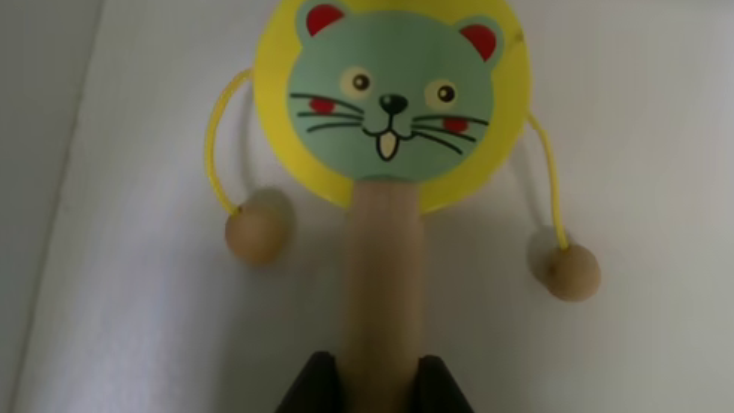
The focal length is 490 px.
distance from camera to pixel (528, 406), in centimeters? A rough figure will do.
About 11 cm from the camera.
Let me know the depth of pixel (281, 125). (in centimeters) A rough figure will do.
Close to 9 cm.
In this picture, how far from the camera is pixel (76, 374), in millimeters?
Pixel (76, 374) sits about 108 mm away.
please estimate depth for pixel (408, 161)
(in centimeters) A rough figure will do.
It's 9 cm away.
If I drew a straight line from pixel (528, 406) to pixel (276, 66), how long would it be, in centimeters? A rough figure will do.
I get 9 cm.
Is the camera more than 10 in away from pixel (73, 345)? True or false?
false
